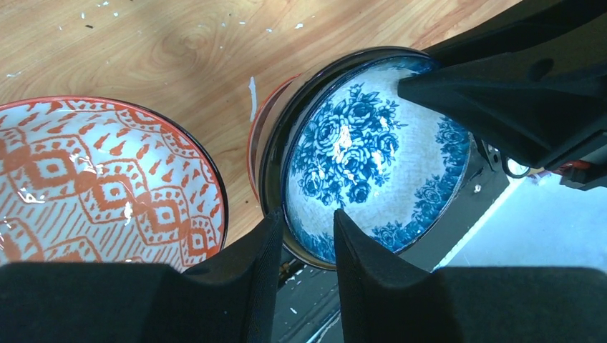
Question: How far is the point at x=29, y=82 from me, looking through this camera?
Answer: 183 millimetres.

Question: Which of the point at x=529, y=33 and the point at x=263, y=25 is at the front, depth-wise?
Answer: The point at x=529, y=33.

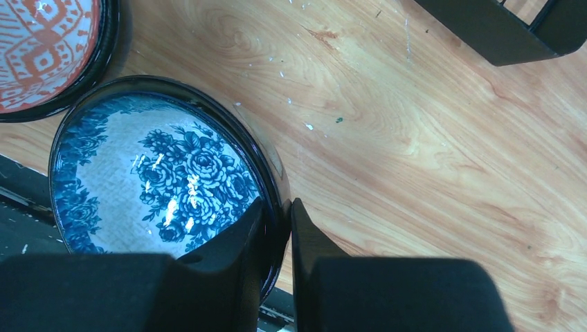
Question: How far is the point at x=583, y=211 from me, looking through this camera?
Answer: 293 millimetres.

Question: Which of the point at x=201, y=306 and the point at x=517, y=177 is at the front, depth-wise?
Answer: The point at x=201, y=306.

